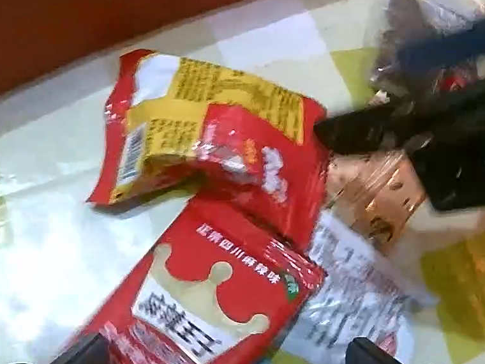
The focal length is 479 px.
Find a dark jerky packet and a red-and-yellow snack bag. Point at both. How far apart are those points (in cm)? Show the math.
Dark jerky packet: at (411, 20), depth ≈ 23.9 cm
Red-and-yellow snack bag: at (212, 130), depth ≈ 17.1 cm
Gap in the image plane ≈ 13.8 cm
Depth gap = 23.9 - 17.1 = 6.8 cm
Straight-line distance = sqrt(gap in the image plane^2 + depth gap^2) = sqrt(13.8^2 + 6.8^2) = 15.4 cm
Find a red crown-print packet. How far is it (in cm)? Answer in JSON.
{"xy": [212, 308], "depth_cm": 16.1}
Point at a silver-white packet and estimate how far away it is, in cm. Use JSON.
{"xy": [352, 303], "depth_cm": 18.6}
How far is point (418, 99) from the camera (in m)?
0.122
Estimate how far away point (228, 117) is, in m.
0.174
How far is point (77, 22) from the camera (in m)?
0.175
